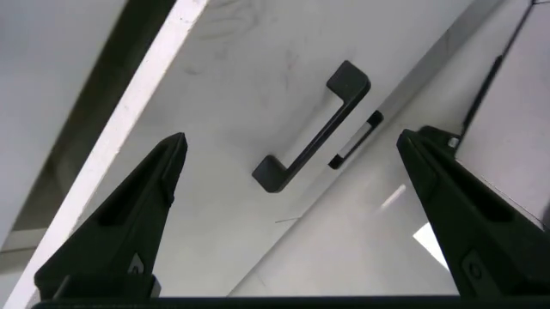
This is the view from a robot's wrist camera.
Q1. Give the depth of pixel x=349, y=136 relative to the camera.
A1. Approx. 28.6 cm

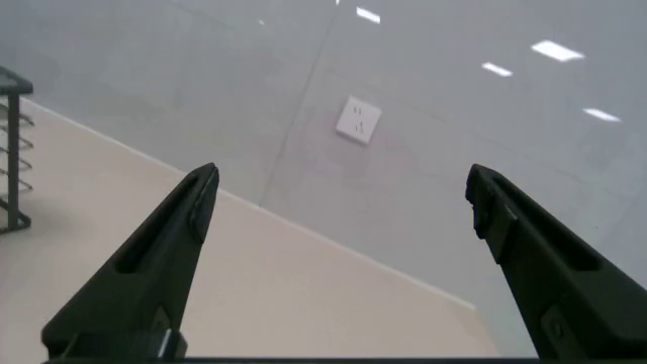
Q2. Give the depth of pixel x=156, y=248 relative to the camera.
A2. Approx. 8.0 cm

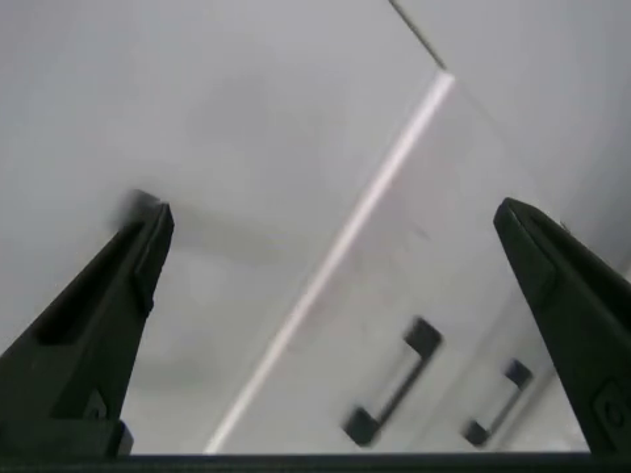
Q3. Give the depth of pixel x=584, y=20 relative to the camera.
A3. Approx. 29.3 cm

